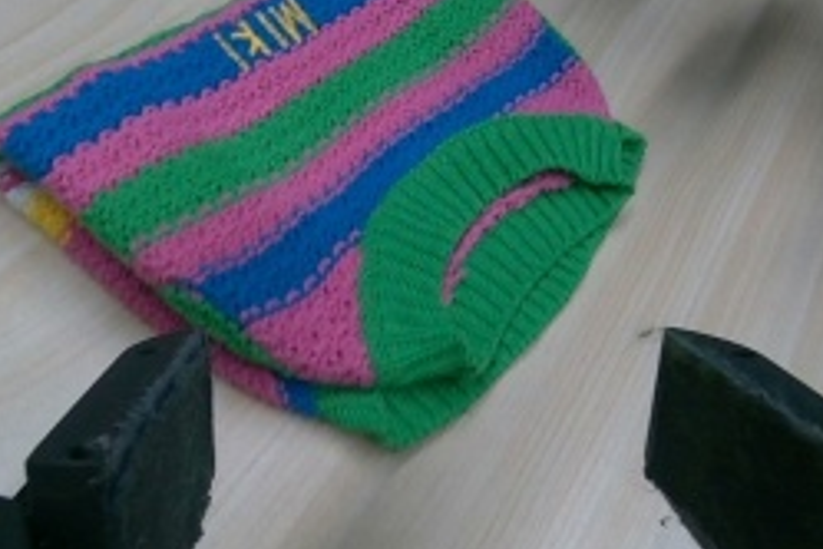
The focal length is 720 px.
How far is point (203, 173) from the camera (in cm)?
17.5
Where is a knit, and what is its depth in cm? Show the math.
Position in the image: (332, 183)
Edges: (182, 25), (534, 336)
Span in the image = sqrt((534 - 182)**2 + (336 - 25)**2) = 470 px
Physical span ~ 12.9 cm
Distance from the camera = focal length * physical span / span in the image = 720 * 12.9 / 470 = 19.8 cm
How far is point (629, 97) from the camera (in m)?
0.261
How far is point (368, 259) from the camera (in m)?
0.178
